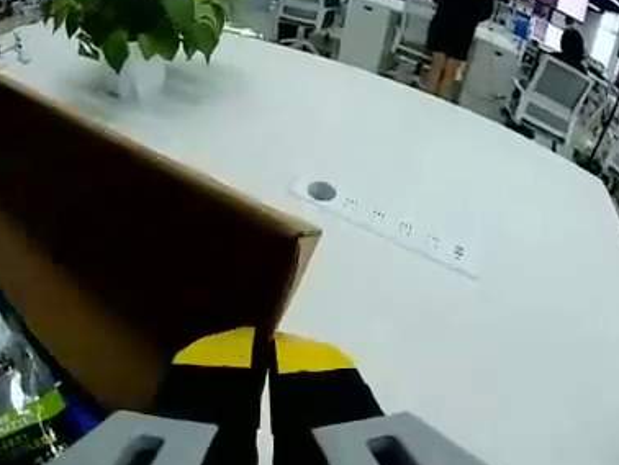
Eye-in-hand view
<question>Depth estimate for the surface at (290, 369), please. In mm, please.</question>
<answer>~90 mm.</answer>
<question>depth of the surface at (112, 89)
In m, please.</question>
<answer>~0.597 m.</answer>
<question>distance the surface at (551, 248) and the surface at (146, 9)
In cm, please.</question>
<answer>~80.9 cm.</answer>
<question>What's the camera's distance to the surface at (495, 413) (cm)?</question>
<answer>~28.9 cm.</answer>
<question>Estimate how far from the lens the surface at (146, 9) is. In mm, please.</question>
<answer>~450 mm.</answer>
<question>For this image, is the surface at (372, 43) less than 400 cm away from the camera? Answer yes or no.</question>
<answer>Yes.</answer>
